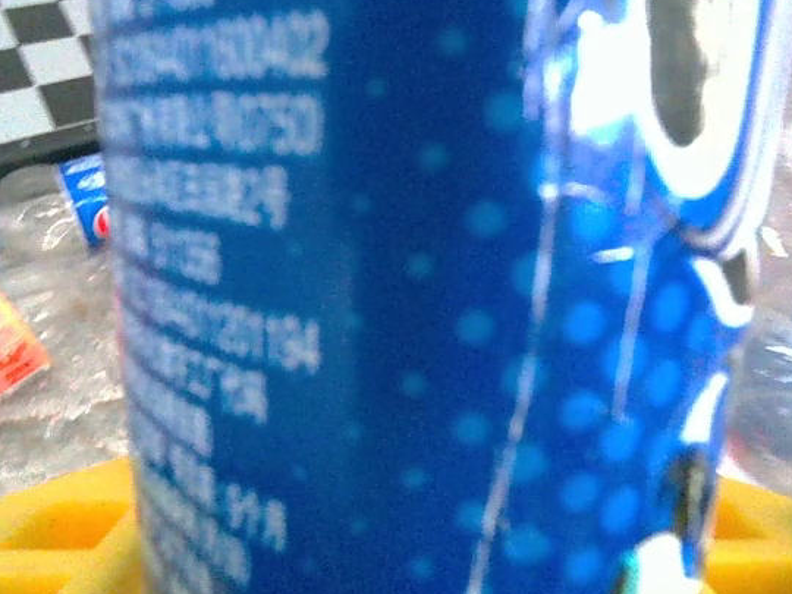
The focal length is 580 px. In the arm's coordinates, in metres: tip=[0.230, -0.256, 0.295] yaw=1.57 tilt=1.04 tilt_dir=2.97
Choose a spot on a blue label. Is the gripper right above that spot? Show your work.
Blue label: at (379, 264)
Going straight down, the gripper lands at: (379, 466)
Offset right in the picture ≈ -0.015 m
Offset up in the picture ≈ 0.002 m
Picture right, in the arm's axes = (cos(yaw), sin(yaw)) = (cos(1.57), sin(1.57)) = (0.001, 1.000)
Picture up, in the arm's axes = (-sin(yaw), cos(yaw)) = (-1.000, 0.001)
Move = offset right × picture right + offset up × picture up = -0.015 × (0.001, 1.000) + 0.002 × (-1.000, 0.001) = (-0.002, -0.015) m
New position = tip + move = (0.230, -0.256) + (-0.002, -0.015) = (0.228, -0.271) m
Distance to move = √((-0.002)² + (-0.015)²) = 0.015 m
Lined up (within 0.02 m)? 0.015 < 0.02, so yes
